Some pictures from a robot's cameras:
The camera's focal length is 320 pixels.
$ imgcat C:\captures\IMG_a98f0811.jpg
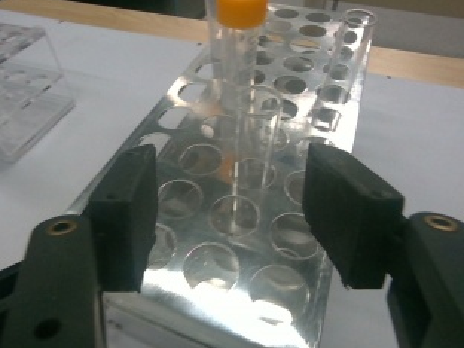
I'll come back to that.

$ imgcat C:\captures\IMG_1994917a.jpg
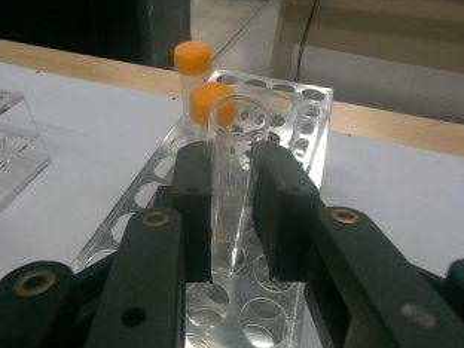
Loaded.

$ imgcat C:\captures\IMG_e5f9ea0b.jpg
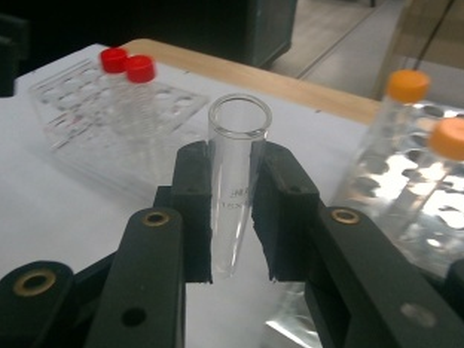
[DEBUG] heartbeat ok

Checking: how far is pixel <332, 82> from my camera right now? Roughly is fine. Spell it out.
One thousand nine hundred twenty-four millimetres.
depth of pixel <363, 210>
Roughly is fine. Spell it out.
One hundred ninety-five millimetres.
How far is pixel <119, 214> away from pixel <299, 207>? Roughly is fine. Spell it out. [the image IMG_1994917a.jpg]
One hundred fifteen millimetres.
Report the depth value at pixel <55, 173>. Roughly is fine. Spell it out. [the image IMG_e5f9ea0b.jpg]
Three hundred twelve millimetres.
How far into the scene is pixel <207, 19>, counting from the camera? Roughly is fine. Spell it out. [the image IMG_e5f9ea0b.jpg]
One thousand four hundred thirty-four millimetres.
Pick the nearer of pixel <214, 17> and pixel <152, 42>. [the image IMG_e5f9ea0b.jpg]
Pixel <152, 42>.
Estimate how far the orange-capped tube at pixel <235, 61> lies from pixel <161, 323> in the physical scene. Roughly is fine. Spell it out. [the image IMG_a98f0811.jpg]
One hundred ten millimetres.
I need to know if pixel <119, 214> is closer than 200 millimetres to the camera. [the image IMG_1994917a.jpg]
Yes.
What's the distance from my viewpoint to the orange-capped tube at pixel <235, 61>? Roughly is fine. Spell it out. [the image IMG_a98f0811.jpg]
One hundred forty-five millimetres.
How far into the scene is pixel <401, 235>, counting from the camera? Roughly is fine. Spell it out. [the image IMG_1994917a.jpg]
Two hundred sixty-one millimetres.
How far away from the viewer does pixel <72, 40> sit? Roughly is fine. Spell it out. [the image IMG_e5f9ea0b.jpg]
One thousand eighty-two millimetres.
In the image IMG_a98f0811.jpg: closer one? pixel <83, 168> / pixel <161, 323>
Pixel <161, 323>.
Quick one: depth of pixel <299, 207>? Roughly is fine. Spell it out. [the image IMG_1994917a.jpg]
Seventy-two millimetres.
